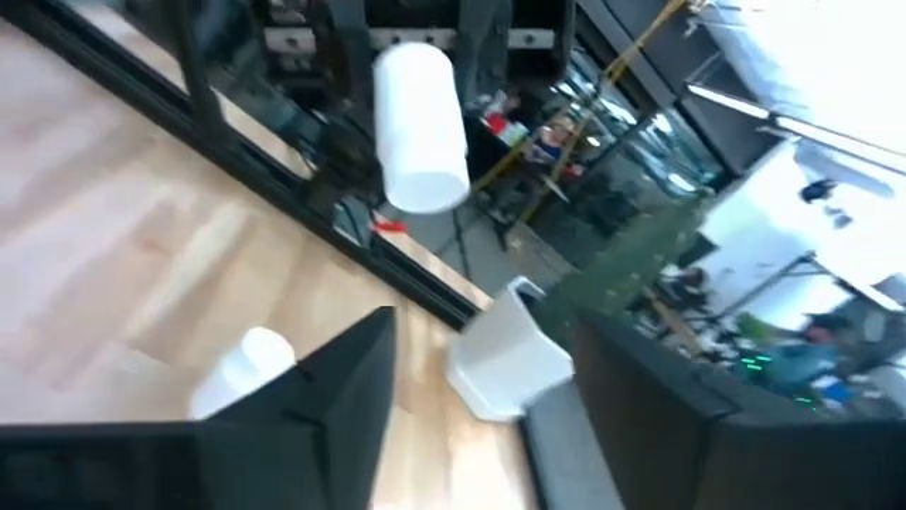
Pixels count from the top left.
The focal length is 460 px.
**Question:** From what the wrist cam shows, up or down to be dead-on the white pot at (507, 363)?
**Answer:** In the wrist camera image, pointing straight at the white pot at (507, 363) requires the gripper to move down.

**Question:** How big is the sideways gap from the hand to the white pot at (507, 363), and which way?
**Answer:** The left/right gap between the gripper fingers and the white pot at (507, 363) measures 5.2 cm to the right.

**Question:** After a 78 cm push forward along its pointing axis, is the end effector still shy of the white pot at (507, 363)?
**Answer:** no

